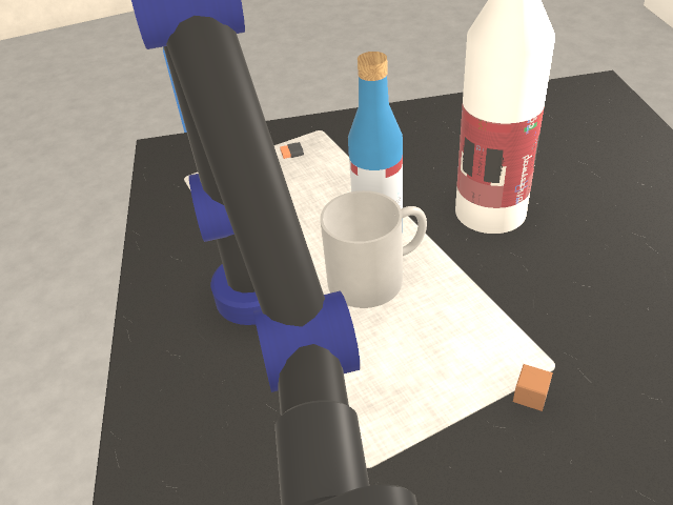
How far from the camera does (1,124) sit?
100.74 inches

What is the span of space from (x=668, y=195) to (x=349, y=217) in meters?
0.415

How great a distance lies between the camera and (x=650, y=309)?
694 mm

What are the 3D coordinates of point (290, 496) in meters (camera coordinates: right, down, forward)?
(-0.030, 0.158, 0.427)

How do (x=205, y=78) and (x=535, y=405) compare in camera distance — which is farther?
(x=535, y=405)

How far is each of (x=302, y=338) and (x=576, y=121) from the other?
653 millimetres

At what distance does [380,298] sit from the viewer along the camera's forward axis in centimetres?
71.6

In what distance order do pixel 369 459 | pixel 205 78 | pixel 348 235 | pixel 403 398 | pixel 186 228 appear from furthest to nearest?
pixel 186 228
pixel 348 235
pixel 403 398
pixel 369 459
pixel 205 78

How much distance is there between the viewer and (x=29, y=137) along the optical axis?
2474 mm

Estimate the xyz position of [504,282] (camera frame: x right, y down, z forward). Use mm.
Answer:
(189, 34, 738)

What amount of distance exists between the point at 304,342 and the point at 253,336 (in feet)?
0.717

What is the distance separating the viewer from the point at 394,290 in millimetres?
725

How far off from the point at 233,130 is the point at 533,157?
405 mm

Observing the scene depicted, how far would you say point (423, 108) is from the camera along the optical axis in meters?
1.020

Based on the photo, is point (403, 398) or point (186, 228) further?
point (186, 228)

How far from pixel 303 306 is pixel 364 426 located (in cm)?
17.3

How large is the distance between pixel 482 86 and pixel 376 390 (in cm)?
32.8

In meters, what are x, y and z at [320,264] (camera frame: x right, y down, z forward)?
(-0.019, 0.014, 0.778)

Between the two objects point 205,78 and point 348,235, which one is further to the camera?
point 348,235

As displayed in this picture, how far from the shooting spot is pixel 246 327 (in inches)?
28.17

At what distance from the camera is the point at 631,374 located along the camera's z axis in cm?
63.7

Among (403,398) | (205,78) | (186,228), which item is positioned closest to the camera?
(205,78)

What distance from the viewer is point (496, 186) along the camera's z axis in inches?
29.54
